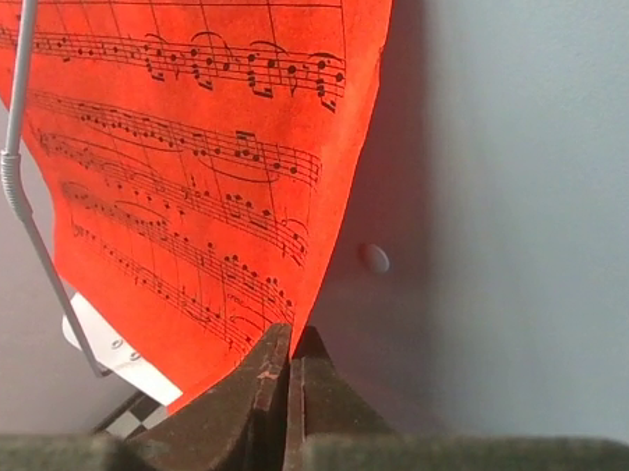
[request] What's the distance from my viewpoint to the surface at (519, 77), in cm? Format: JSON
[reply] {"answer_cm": 9.2}
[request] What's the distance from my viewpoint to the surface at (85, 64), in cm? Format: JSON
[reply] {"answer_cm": 17.7}
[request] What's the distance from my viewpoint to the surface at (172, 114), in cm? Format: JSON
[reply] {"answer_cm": 15.6}
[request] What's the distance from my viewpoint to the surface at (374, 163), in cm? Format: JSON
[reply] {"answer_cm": 12.3}
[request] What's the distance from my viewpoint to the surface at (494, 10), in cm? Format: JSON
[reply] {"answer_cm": 8.9}
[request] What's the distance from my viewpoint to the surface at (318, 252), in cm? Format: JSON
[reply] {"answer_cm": 12.9}
